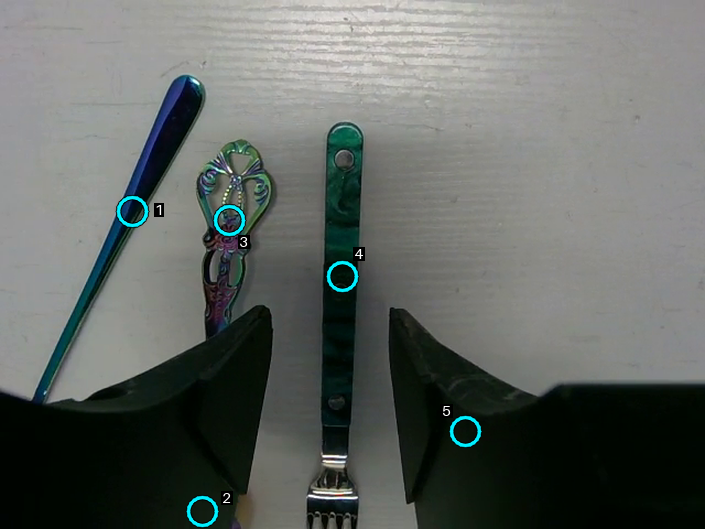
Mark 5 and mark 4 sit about 10 centimeters from each other.
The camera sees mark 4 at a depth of 15 centimeters.
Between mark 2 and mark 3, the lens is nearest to mark 2.
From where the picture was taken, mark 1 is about 16 centimeters away.
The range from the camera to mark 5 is 5 centimeters.
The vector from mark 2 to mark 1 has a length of 11 centimeters.
